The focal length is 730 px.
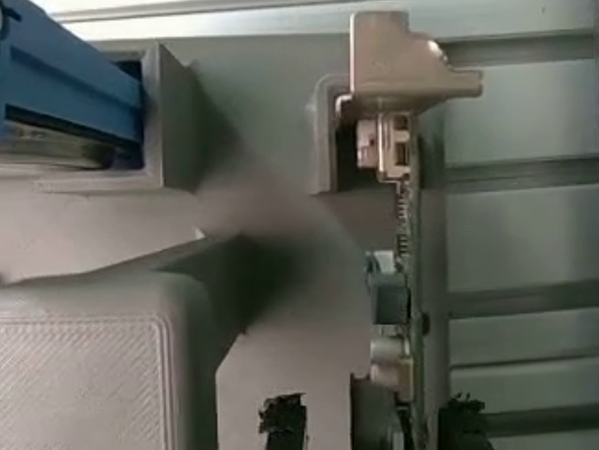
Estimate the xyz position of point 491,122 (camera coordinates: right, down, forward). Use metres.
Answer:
(0.061, -0.033, 0.227)

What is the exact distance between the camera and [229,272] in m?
0.198

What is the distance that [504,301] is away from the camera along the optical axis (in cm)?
23.0

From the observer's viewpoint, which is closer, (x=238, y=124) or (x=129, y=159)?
(x=129, y=159)

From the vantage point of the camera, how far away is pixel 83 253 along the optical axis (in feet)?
0.753

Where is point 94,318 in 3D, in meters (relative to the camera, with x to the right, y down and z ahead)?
(-0.024, 0.011, 0.087)

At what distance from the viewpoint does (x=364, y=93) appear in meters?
0.105

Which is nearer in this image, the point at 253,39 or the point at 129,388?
the point at 129,388

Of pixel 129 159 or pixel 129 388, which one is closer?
pixel 129 388

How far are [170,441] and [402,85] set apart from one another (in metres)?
0.057

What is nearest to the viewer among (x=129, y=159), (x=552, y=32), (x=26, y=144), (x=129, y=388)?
(x=129, y=388)

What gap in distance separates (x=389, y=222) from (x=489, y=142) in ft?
0.134

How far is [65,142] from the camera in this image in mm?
153

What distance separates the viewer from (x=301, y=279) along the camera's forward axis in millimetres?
228

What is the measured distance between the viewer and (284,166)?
22.6 centimetres

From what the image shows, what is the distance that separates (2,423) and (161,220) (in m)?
0.143

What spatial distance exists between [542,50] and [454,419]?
0.135m

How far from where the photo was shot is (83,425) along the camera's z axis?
0.286 feet

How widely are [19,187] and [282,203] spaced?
0.270 feet

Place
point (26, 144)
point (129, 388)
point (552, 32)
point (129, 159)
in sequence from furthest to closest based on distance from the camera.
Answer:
1. point (552, 32)
2. point (129, 159)
3. point (26, 144)
4. point (129, 388)

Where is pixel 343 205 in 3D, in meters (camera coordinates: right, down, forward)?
(0.014, -0.006, 0.226)

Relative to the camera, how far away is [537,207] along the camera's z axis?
0.228m

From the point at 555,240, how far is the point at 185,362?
0.557 feet
